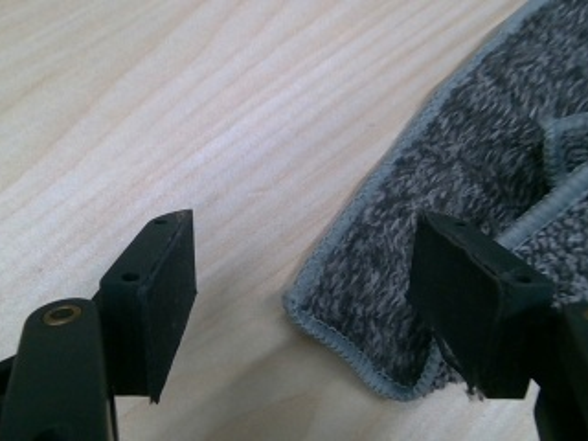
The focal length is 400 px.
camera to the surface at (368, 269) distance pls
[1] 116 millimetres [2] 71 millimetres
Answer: 1
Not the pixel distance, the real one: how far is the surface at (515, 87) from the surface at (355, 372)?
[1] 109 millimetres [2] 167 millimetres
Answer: 1
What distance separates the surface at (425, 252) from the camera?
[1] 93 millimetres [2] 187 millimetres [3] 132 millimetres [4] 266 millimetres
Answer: 1
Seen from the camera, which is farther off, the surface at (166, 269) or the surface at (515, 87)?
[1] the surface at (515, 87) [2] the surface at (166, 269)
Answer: 1
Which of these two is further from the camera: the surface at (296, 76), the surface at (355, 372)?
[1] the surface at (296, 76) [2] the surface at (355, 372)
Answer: 1
